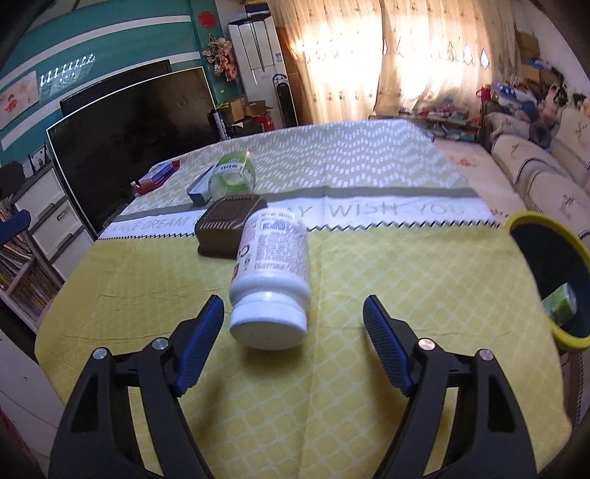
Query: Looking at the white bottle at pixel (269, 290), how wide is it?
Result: ~3.7cm
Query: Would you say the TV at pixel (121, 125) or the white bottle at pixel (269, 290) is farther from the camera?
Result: the TV
